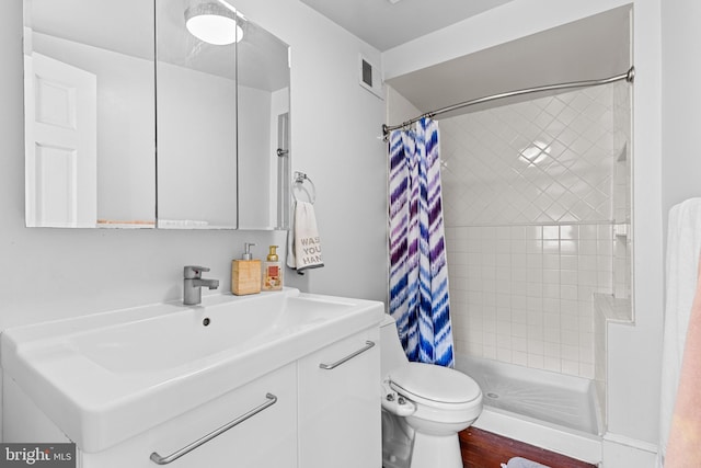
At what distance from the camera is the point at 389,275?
2.25 m

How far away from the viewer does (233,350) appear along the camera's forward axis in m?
0.72

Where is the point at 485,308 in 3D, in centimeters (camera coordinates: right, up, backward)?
(105, -58, -267)

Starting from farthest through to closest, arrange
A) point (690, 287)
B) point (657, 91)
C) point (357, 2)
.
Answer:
1. point (357, 2)
2. point (657, 91)
3. point (690, 287)

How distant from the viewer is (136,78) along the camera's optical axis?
3.49 feet

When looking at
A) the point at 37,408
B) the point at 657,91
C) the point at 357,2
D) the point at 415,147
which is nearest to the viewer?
the point at 37,408

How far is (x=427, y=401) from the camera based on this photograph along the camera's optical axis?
1458mm

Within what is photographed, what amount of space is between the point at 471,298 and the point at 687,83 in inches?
74.2

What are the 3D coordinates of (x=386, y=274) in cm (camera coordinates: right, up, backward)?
(23, -27, -226)

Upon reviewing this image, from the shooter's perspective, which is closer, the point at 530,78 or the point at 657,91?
the point at 657,91

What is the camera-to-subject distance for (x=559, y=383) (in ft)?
7.55

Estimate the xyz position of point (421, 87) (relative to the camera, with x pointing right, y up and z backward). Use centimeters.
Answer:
(48, 101, -235)

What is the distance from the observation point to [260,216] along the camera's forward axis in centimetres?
144

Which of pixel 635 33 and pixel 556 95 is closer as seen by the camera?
pixel 635 33

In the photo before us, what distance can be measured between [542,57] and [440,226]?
1132mm

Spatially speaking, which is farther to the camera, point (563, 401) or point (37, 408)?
point (563, 401)

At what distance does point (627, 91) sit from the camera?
1.63 meters

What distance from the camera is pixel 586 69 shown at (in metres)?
2.12

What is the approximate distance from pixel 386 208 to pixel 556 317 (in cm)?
142

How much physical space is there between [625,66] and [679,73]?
76cm

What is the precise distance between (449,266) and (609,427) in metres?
1.47

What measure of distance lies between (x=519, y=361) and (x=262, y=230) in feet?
7.02

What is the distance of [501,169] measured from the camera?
8.56 feet
